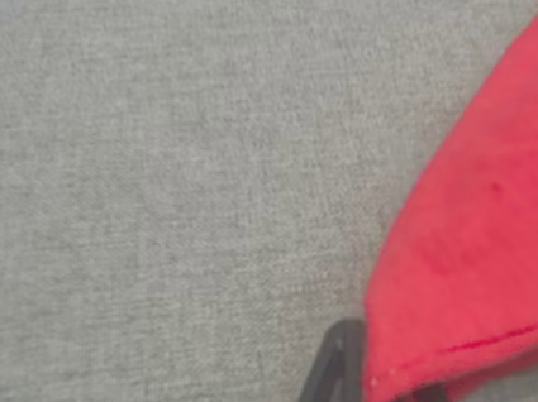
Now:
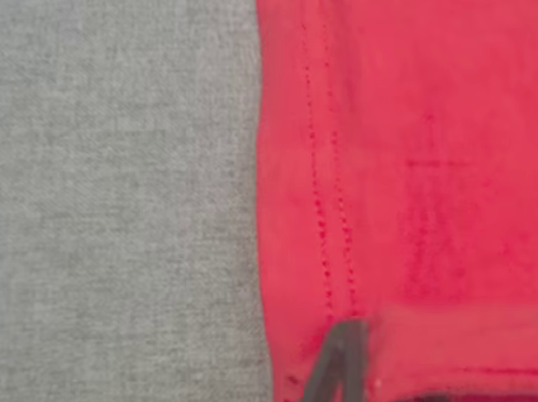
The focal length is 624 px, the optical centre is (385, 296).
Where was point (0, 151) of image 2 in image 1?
out of view
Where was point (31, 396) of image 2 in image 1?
out of view
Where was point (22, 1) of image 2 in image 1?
out of view
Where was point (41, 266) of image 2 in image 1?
out of view
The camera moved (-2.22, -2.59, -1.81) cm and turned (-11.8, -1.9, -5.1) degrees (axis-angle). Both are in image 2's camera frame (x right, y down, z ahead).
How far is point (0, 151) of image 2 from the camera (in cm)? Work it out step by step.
Same point in image 1: out of view, so can't triangulate
Estimated depth ≈ 13.5 cm
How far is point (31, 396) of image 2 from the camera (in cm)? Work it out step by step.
Same point in image 1: out of view, so can't triangulate
Estimated depth ≈ 11.9 cm
